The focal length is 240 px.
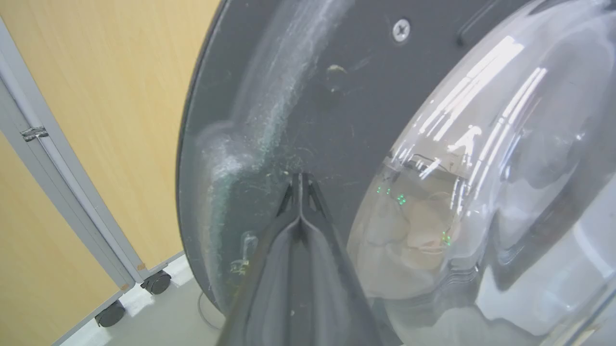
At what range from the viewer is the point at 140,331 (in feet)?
1.993

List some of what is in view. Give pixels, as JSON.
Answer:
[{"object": "wood-coloured panel", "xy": [96, 119]}, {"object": "door", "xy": [337, 96]}]

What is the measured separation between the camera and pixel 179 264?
2.572 feet

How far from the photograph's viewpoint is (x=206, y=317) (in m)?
0.623

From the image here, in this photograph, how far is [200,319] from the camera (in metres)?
0.621
